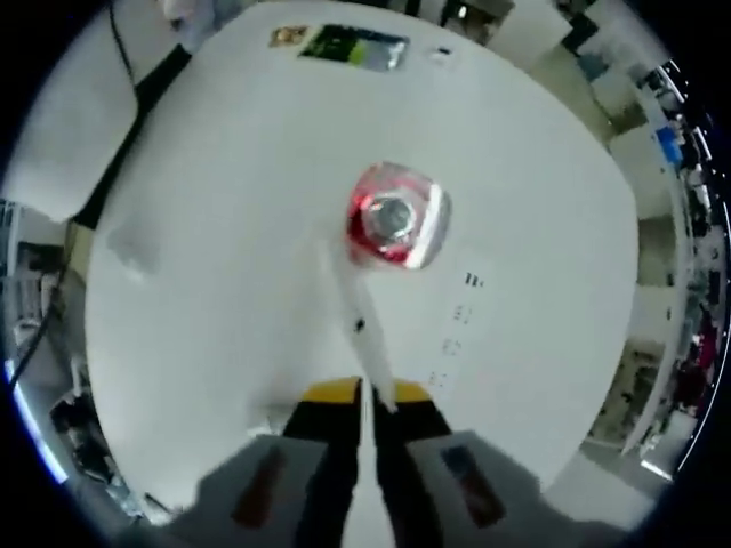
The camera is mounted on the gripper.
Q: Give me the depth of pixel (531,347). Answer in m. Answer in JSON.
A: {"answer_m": 0.272}
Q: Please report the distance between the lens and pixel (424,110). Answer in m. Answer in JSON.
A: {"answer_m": 0.260}
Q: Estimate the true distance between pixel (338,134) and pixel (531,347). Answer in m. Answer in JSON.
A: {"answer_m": 0.385}
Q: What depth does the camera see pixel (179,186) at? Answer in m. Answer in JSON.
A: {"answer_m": 0.226}
